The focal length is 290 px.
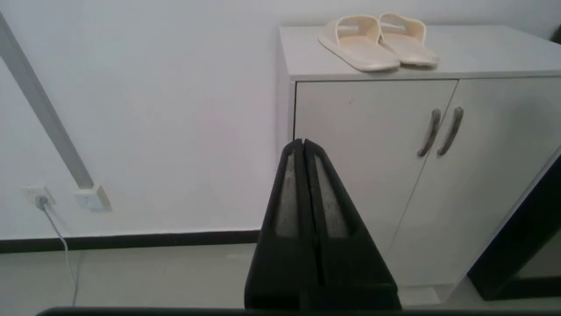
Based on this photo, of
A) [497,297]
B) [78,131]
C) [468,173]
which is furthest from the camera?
[497,297]

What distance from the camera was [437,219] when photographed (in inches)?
22.97

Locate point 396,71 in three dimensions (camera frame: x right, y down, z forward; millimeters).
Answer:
(162, -121, 385)

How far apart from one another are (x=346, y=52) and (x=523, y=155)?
37.6cm

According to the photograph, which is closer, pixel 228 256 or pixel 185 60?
pixel 185 60

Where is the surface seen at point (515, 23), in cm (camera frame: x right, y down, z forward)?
(53.0, -30.5, 62.3)

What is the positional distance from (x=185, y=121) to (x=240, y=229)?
41.6 centimetres

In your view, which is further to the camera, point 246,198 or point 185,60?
point 246,198

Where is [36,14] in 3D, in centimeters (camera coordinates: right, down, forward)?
(-45.2, -27.4, 53.1)

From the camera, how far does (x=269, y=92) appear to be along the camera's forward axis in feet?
2.141

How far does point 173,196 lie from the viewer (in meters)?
0.823

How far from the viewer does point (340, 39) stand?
0.448 m

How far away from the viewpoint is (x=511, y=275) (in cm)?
75.2

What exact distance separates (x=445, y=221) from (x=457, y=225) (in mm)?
33

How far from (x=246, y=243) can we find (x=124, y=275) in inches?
15.17

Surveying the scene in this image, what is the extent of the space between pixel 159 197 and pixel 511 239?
0.964 metres

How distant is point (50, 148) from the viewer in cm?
69.6

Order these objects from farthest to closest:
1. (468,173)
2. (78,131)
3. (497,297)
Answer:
(497,297)
(78,131)
(468,173)

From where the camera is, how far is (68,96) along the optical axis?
2.054 ft

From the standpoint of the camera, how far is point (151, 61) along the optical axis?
0.595 meters

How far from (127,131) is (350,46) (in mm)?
547

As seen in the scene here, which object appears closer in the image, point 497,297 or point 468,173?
point 468,173

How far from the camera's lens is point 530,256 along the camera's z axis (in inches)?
27.27
